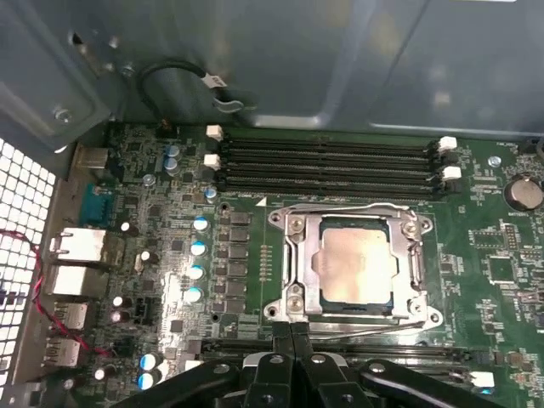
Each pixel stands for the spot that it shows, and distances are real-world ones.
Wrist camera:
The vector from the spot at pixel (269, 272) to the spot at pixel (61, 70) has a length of 142 millimetres.
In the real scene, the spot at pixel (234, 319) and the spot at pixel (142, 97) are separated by 135 millimetres, point to point.
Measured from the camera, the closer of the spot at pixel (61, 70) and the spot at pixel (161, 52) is the spot at pixel (61, 70).
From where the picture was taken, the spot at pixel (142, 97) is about 189 millimetres away.
